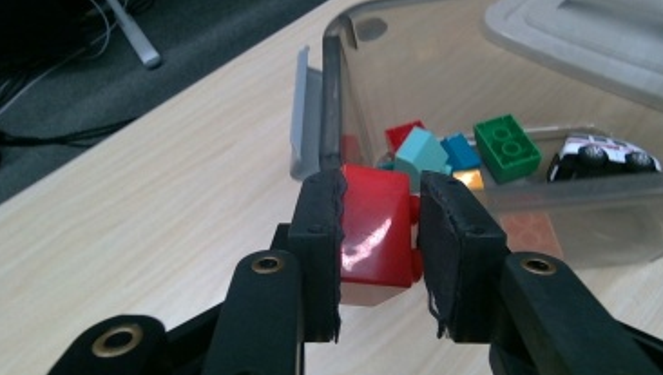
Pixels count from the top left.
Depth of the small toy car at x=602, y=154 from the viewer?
roughly 10.0 inches
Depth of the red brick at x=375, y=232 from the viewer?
roughly 4.3 inches
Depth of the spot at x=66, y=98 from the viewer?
roughly 61.6 inches
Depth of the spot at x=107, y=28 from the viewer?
roughly 69.7 inches
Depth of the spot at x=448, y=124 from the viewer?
roughly 13.5 inches
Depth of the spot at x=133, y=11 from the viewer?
roughly 73.0 inches
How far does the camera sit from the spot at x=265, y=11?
roughly 66.1 inches
